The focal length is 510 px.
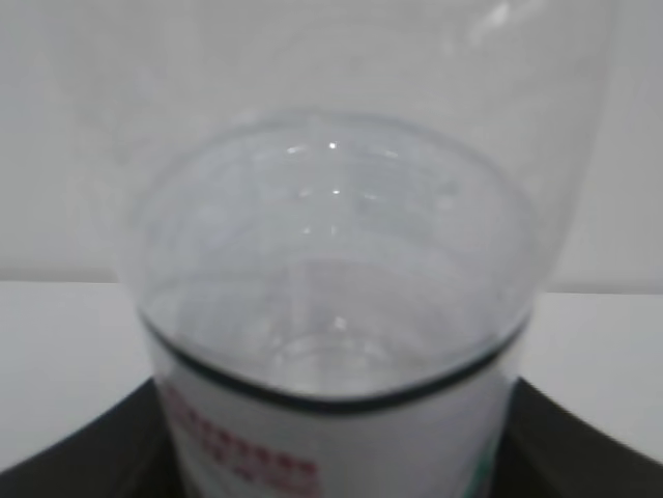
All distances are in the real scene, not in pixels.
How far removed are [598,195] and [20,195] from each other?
1.677 ft

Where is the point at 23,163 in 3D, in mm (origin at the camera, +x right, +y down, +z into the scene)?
(-270, -58, 445)

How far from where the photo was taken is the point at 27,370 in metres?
0.400

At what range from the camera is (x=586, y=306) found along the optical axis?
0.463 metres

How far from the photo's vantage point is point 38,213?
1.546 ft

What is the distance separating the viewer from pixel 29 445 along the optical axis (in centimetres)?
33.9

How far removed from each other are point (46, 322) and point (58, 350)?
4.5cm

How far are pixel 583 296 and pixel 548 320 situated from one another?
56 millimetres

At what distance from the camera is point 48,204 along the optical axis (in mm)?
466

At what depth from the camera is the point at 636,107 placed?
0.400 meters

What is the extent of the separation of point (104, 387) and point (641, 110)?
465 millimetres

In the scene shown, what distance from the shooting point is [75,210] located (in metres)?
0.469

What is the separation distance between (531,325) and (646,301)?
0.394 feet

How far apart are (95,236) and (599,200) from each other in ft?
1.498

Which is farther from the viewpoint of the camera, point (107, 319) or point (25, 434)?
point (107, 319)

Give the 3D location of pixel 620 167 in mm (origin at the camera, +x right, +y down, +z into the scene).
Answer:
(239, -52, 427)

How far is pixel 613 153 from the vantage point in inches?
16.58

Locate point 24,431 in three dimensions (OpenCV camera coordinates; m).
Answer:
(-0.212, 0.137, 0.350)

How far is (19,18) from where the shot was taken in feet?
1.253

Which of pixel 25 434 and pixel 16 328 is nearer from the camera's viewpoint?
pixel 25 434

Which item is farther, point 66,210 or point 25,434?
point 66,210
